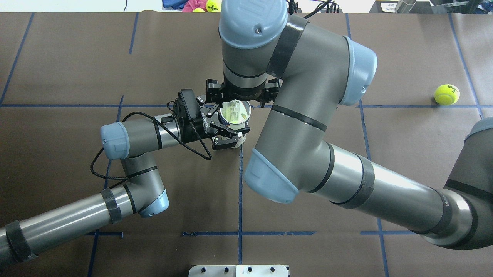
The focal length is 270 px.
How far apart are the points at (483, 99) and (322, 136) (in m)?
0.919
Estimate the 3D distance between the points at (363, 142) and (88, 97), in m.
0.912
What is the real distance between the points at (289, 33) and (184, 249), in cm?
64.6
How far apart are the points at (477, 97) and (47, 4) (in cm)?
173.9
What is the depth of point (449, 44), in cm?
99.0
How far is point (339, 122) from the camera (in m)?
0.884
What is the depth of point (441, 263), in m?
0.735
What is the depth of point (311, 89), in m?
0.311
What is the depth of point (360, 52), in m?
0.310
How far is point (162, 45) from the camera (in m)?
0.981
